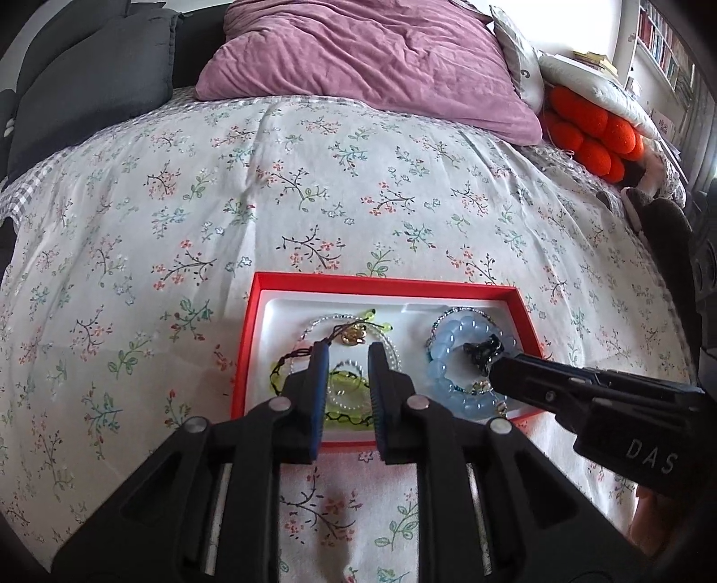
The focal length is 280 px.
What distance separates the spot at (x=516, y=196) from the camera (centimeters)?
about 32.2 centimeters
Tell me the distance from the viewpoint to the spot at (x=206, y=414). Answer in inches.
about 5.5 inches
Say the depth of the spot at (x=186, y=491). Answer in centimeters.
about 4.1 centimeters
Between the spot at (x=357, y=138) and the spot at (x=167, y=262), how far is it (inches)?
about 10.2 inches
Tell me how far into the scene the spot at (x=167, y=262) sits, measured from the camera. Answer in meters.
about 0.201 meters
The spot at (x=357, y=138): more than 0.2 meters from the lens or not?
yes
